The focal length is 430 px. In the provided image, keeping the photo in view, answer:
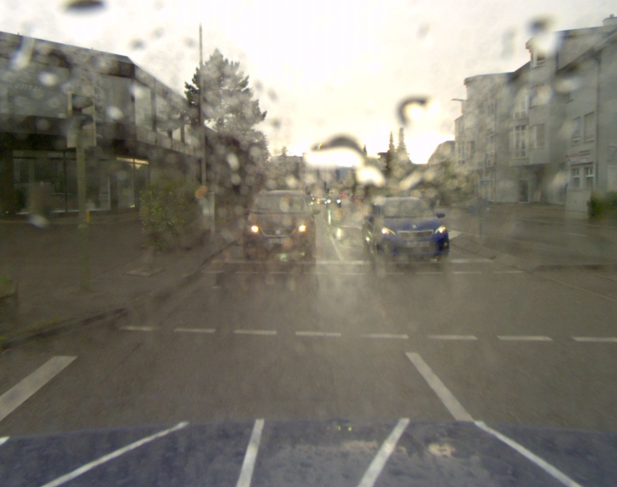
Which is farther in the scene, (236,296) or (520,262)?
(520,262)

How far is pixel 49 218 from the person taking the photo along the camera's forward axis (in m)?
16.9

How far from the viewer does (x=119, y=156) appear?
21.0 meters

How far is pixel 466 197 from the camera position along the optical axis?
52.6 m

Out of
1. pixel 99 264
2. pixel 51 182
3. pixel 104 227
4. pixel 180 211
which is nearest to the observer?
pixel 99 264

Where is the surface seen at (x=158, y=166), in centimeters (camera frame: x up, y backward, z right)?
(462, -2429, -912)

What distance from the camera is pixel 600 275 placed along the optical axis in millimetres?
8271

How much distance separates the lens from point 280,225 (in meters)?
10.6

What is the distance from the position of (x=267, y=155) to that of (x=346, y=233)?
2767 cm

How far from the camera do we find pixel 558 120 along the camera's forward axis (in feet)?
101

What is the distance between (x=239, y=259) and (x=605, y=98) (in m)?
25.0

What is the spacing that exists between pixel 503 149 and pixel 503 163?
1.11 m

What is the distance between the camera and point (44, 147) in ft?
51.1

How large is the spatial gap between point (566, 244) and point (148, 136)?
17.0 metres

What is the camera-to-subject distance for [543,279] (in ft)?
27.0

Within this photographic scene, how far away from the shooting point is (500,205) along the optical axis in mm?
37029

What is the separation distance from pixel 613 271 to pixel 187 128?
27653 mm

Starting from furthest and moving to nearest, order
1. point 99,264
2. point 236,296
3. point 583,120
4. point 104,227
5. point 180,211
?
point 583,120
point 104,227
point 180,211
point 99,264
point 236,296

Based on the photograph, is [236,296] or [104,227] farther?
[104,227]

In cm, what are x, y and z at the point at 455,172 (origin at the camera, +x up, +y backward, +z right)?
(861, -5234, 1685)

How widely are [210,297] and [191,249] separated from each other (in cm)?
441

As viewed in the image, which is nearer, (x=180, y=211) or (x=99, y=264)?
(x=99, y=264)

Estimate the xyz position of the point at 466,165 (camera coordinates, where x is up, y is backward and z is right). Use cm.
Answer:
(812, -4515, 1560)
